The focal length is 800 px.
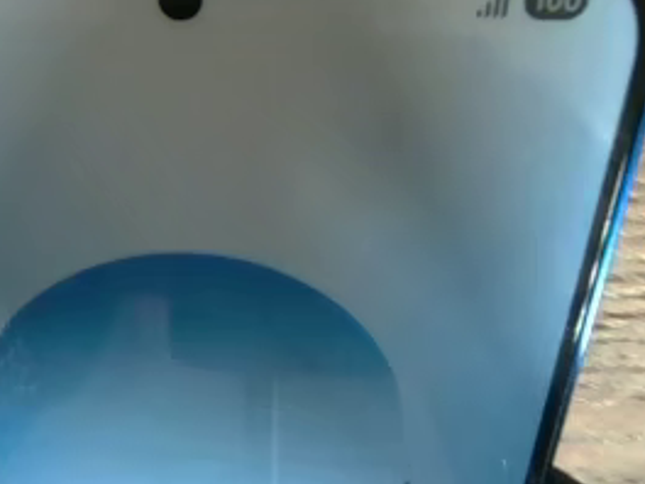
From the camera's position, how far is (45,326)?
0.070 meters

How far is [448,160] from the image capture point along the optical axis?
68mm

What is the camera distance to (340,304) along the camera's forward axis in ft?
0.239

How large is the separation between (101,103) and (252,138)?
13 mm

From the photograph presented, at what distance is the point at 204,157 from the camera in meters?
0.065

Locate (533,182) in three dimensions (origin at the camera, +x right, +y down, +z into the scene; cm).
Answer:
(1.8, -0.5, 7.0)

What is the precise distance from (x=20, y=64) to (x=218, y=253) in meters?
0.023

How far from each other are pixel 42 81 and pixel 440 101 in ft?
0.105

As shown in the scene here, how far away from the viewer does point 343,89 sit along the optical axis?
6.4 cm

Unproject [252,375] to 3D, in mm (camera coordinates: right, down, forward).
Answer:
(-7, 13, 75)

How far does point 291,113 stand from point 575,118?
0.023 m

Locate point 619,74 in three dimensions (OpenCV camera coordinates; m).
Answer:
(0.023, -0.013, 0.066)

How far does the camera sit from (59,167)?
6.4cm

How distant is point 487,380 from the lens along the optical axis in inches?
3.10

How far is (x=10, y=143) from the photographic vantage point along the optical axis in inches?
2.46

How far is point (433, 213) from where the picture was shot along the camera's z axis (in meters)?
0.070

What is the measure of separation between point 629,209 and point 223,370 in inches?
1.75
